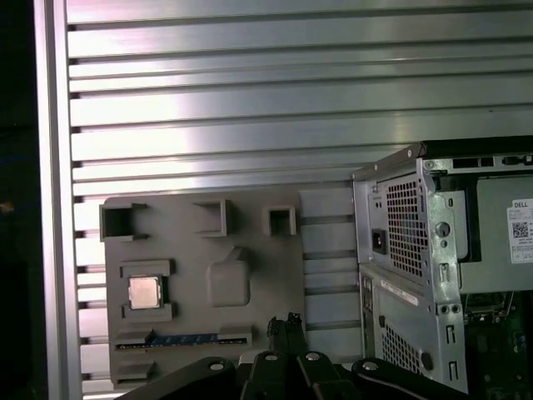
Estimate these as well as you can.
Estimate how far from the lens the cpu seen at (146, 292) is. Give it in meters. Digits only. 0.351
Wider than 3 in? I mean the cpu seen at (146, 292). nope
